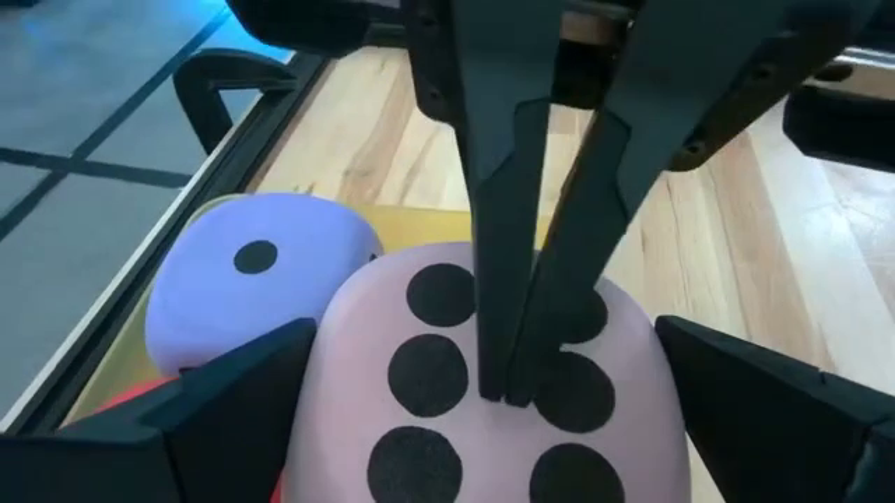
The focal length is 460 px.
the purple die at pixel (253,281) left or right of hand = left
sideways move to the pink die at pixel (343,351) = 3.2 centimetres left
